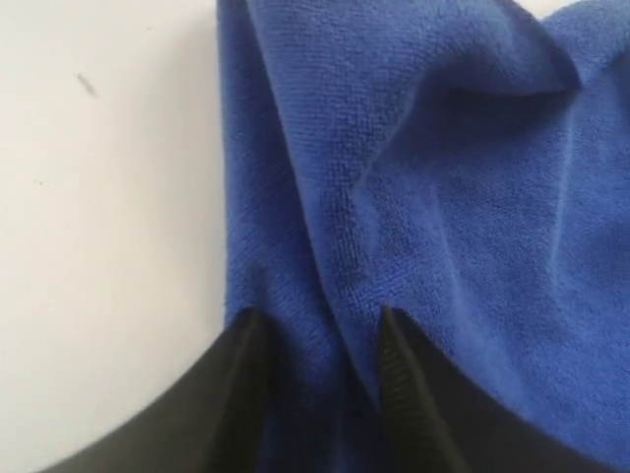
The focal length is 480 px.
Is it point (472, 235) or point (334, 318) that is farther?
point (472, 235)

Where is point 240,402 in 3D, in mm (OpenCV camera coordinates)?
(-14, 37, 97)

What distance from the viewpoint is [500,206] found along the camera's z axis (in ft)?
0.502

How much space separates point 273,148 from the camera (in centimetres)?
11.9

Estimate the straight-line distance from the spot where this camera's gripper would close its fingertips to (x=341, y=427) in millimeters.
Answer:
23

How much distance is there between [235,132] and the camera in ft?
0.391

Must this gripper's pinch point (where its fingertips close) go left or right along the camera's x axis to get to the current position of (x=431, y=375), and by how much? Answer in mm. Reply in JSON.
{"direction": "right", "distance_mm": 20}

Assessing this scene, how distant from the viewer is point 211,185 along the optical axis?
0.453 ft

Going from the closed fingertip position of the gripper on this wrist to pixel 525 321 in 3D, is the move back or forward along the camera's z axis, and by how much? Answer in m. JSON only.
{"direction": "forward", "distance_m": 0.033}

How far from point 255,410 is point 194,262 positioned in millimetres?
45

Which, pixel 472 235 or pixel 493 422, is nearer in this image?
pixel 493 422

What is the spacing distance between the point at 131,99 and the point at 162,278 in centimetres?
4.9

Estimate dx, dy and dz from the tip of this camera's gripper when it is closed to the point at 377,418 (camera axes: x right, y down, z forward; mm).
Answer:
(15, 20, 6)

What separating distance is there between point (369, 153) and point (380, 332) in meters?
0.043

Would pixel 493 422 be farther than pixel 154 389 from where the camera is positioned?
No

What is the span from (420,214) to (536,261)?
0.049 metres

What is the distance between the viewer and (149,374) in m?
0.124

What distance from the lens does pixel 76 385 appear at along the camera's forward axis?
11.8 cm

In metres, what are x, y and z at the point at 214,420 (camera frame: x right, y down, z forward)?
(-0.016, 0.033, 0.080)

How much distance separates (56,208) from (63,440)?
0.055m

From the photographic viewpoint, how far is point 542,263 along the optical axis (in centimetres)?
15.6

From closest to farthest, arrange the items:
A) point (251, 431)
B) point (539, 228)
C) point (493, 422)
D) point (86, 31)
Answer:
point (493, 422) → point (251, 431) → point (86, 31) → point (539, 228)

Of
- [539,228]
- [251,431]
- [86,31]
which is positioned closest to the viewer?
[251,431]

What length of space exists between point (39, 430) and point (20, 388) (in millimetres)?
11

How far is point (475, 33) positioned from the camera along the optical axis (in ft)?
0.397

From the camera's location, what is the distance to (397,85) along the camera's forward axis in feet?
0.362

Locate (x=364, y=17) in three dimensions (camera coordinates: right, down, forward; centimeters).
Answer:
(1.1, -4.4, 10.8)
